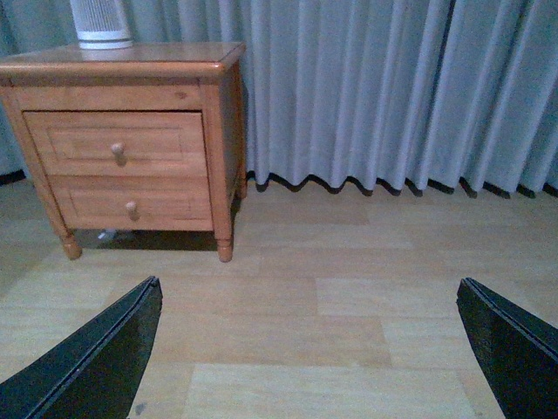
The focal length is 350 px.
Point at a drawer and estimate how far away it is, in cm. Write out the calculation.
Position in the image: (76, 143)
Edge pixels: (35, 144), (203, 144)
Span in the image = 203 - 35 = 168 px
Real span ≈ 37.7 cm
Distance from the camera = focal length × real span / span in the image = 350 × 37.7 / 168 = 78.5 cm
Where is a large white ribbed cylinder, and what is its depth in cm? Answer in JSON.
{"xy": [99, 19], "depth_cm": 81.4}
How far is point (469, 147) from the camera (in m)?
1.202
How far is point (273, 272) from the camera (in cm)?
92.2
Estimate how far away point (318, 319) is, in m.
0.785
